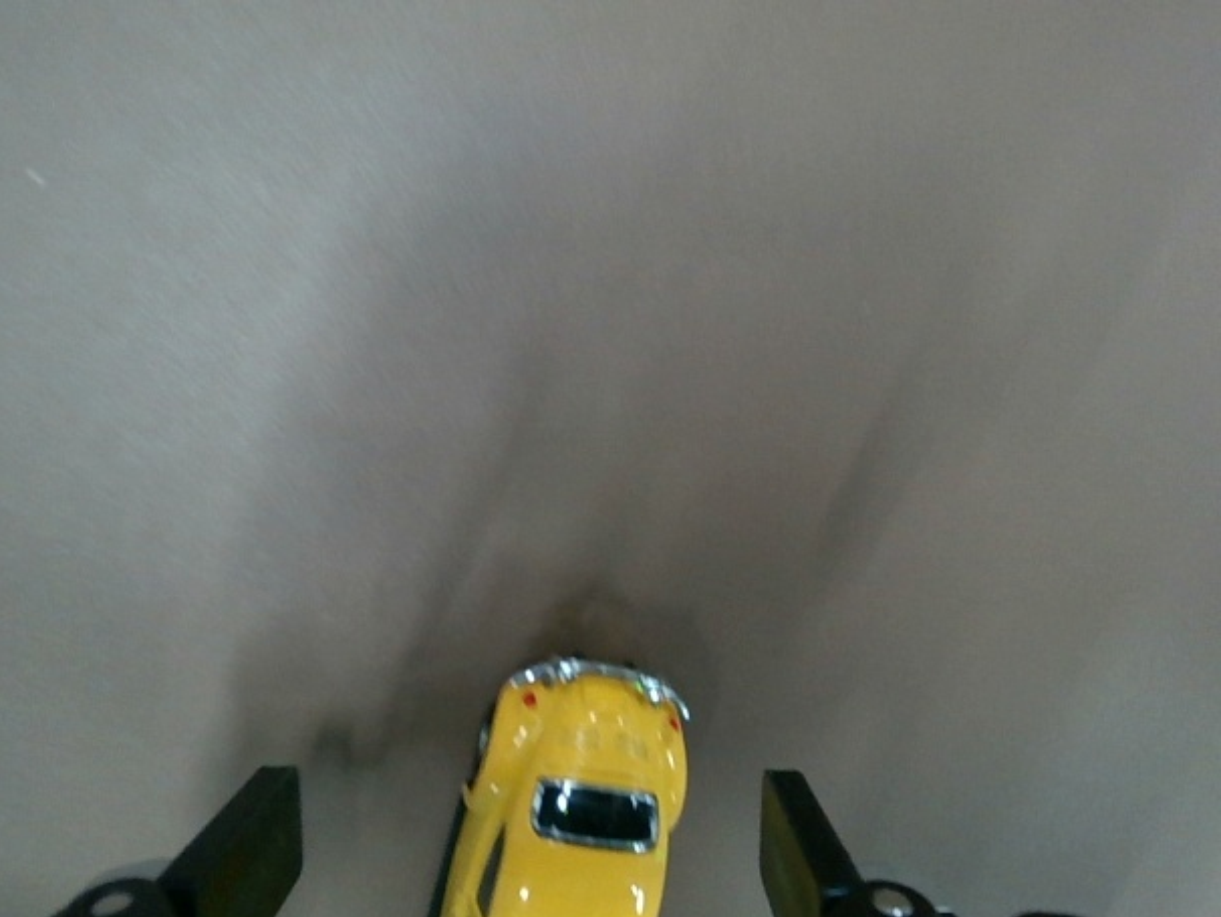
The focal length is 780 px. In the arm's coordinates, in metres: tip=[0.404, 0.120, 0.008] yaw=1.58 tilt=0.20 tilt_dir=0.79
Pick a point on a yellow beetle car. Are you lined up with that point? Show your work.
Yellow beetle car: at (577, 827)
Going straight down, the gripper lands at: (533, 787)
Offset right in the picture ≈ 0.006 m
Offset up in the picture ≈ 0.008 m (measured parallel to the ground, though from here the point appears below the landing spot)
Picture right, in the arm's axes = (cos(yaw), sin(yaw)) = (cos(1.58), sin(1.58)) = (-0.009, 1.000)
Picture up, in the arm's axes = (-sin(yaw), cos(yaw)) = (-1.000, -0.009)
Move = offset right * picture right + offset up * picture up = 0.006 * (-0.009, 1.000) + 0.008 * (-1.000, -0.009) = (-0.008, 0.006) m
New position = tip + move = (0.404, 0.120) + (-0.008, 0.006) = (0.396, 0.126) m
Distance to move = sqrt((-0.008)^2 + 0.006^2) = 0.010 m
Lined up (within 0.02 m)? 0.010 < 0.02, so yes
